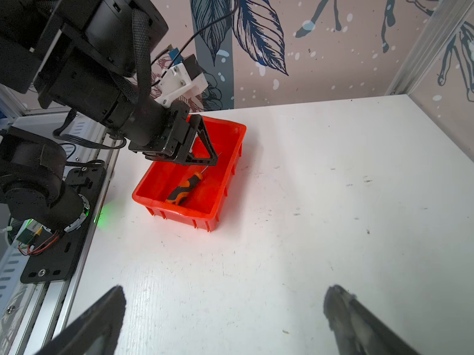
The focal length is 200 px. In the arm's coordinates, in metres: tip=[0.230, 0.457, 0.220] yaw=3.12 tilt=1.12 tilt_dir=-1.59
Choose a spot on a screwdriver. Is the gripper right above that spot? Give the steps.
Screwdriver: pixel (182, 191)
Where the gripper would land: (224, 327)
Error right in the picture ≈ -0.071 m
Error up in the picture ≈ 0.174 m
Picture right, in the arm's axes = (cos(yaw), sin(yaw)) = (cos(3.12), sin(3.12)) = (-1.000, 0.022)
Picture up, in the arm's axes = (-sin(yaw), cos(yaw)) = (-0.022, -1.000)
Move = error right * picture right + error up * picture up = -0.071 * (-1.000, 0.022) + 0.174 * (-0.022, -1.000) = (0.067, -0.176) m
Target = tip + move = (0.230, 0.457) + (0.067, -0.176) = (0.297, 0.281) m
Distance to move = sqrt(0.067^2 + (-0.176)^2) = 0.188 m
Lined up (within 0.02 m)? 0.188 >= 0.02, so no
